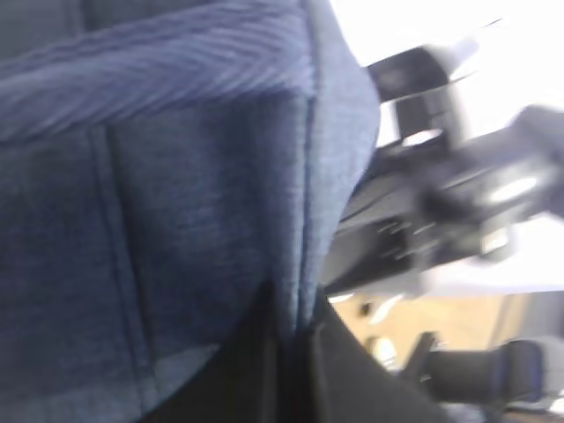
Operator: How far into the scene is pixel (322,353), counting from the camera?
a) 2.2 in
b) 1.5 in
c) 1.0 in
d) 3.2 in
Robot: d
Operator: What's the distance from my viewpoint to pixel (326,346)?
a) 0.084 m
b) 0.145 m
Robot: a
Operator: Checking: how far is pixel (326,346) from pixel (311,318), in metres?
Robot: 0.011 m
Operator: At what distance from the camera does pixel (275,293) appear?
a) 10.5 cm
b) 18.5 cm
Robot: a
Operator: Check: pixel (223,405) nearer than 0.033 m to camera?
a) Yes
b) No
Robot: b
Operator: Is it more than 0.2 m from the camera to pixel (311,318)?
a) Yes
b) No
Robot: b
